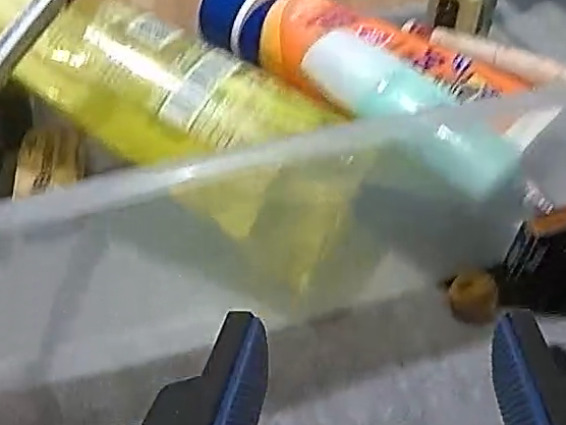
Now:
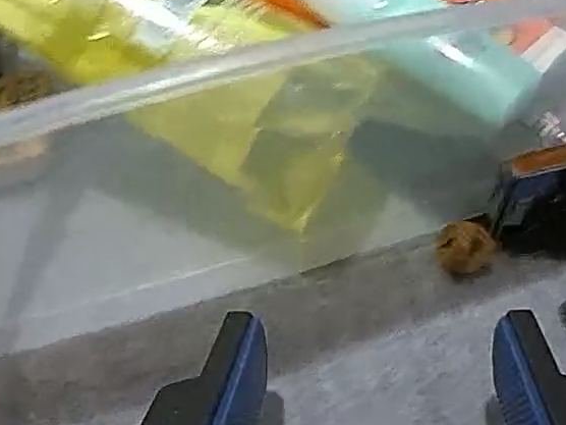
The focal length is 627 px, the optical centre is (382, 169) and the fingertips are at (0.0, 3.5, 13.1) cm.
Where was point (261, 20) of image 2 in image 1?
[274, 96]
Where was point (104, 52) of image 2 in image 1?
[131, 117]
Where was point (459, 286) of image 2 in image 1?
[453, 333]
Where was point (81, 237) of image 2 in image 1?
[106, 280]
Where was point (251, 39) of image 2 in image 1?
[266, 114]
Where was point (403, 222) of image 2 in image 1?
[398, 276]
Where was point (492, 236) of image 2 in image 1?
[500, 283]
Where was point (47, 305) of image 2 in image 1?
[77, 340]
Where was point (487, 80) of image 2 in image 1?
[471, 156]
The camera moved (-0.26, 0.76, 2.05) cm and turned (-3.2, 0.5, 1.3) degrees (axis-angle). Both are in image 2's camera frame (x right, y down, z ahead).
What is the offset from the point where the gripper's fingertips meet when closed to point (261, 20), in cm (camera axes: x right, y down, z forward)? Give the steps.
Same point in image 1: (274, 96)
Lens distortion: too large to triangulate
Depth by eye ≈ 14.8 cm
Right of the camera ≈ -3.0 cm
Down from the camera ≈ -3.6 cm
Offset = (right, down, depth) − fingertips = (-3.0, -3.6, 14.8) − (0.0, 3.5, 13.1) = (-3.0, -7.1, 1.7) cm
Between the fingers? no
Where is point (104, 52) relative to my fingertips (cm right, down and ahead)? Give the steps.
Same point in image 1: (131, 117)
Lens distortion: too large to triangulate
Depth by eye ≈ 13.9 cm
Right of the camera ≈ -6.7 cm
Down from the camera ≈ -2.8 cm
Offset = (right, down, depth) − fingertips = (-6.7, -2.8, 13.9) − (0.0, 3.5, 13.1) = (-6.7, -6.3, 0.8) cm
Between the fingers? no
